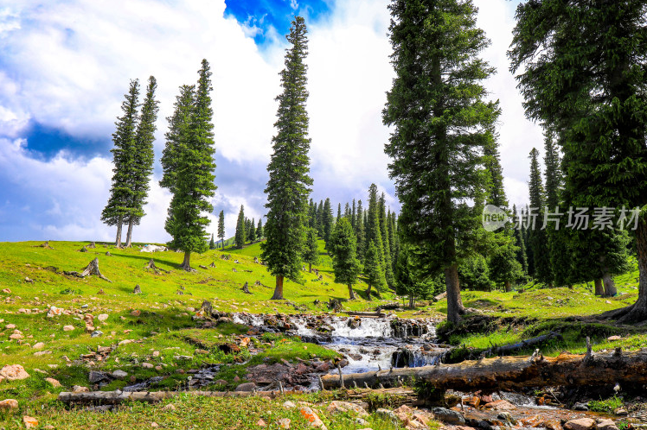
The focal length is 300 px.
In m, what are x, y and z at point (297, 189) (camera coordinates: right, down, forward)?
(-2.93, -2.93, 34.83)

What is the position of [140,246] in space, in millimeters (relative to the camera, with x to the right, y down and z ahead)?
(-34358, 5952, 57081)

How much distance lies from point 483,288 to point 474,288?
6.07 ft

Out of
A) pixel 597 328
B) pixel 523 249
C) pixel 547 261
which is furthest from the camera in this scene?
pixel 523 249

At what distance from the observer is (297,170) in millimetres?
34413

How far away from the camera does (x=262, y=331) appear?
781 inches

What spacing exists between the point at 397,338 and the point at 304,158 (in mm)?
21790

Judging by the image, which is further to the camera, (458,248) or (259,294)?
(259,294)

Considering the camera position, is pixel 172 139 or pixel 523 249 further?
pixel 523 249

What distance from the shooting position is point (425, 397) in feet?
26.5

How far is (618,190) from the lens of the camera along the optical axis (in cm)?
1180

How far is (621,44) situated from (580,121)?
354 centimetres

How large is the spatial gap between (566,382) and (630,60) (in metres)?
14.3

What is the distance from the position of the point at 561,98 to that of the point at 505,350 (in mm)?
12077

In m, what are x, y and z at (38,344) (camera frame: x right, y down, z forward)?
(-10.84, 4.96, 11.57)

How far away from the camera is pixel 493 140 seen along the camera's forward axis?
58.6ft

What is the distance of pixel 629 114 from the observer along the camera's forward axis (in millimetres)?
12056

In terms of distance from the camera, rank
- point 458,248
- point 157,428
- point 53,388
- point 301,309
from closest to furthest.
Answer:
point 157,428 < point 53,388 < point 458,248 < point 301,309

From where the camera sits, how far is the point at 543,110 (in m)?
15.2

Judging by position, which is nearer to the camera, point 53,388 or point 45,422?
point 45,422

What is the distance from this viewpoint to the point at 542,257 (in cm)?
5035

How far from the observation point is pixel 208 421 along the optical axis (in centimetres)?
581

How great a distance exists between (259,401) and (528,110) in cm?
1873
